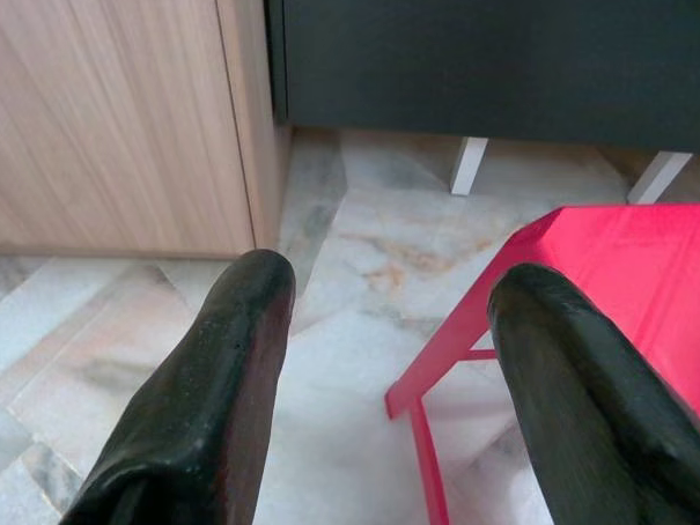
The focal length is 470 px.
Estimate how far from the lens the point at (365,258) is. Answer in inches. Somewhere near 34.3 in.
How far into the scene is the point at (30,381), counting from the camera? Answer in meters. It's about 0.695 m away.
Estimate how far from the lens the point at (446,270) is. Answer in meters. Around 0.867 m.
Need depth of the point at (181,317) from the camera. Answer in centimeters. 77.3 cm from the camera.
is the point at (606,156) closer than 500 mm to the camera No
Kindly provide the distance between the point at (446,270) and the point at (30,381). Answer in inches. About 27.2 in, straight-line.
